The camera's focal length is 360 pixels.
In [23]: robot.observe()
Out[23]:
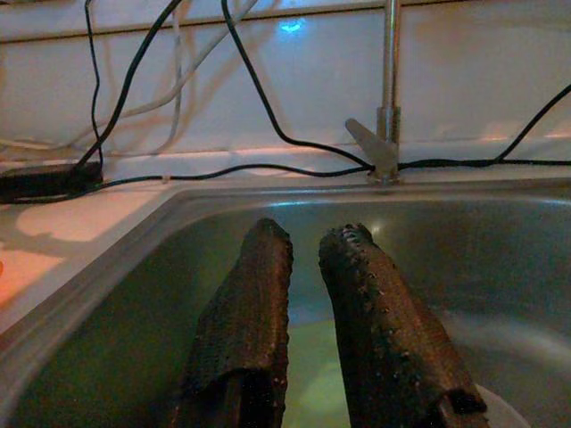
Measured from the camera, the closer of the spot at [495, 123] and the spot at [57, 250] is the spot at [57, 250].
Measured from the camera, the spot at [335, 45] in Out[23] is 42cm away.
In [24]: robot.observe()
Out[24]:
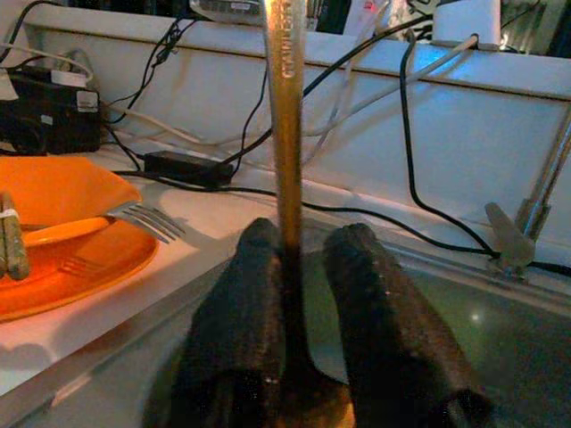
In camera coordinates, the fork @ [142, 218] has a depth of 24cm.
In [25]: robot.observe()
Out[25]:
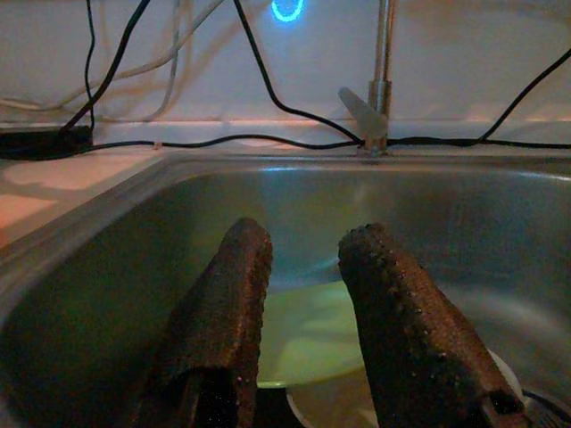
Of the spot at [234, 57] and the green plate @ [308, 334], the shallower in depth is the green plate @ [308, 334].
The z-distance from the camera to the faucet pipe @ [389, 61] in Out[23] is 38cm.
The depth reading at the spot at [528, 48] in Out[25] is 43cm.
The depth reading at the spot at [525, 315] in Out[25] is 40cm.
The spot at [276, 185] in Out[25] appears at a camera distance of 42cm.
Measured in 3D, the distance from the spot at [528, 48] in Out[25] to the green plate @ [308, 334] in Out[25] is 43cm.
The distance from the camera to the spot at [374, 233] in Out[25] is 9cm.
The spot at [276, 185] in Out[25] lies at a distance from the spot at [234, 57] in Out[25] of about 18cm.
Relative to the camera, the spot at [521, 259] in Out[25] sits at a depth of 39cm.
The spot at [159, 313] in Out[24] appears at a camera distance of 24cm.
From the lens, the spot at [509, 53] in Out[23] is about 41cm away.
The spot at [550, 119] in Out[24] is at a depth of 39cm.
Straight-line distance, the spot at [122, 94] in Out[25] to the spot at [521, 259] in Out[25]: 54cm.
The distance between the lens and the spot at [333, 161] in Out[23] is 47cm.
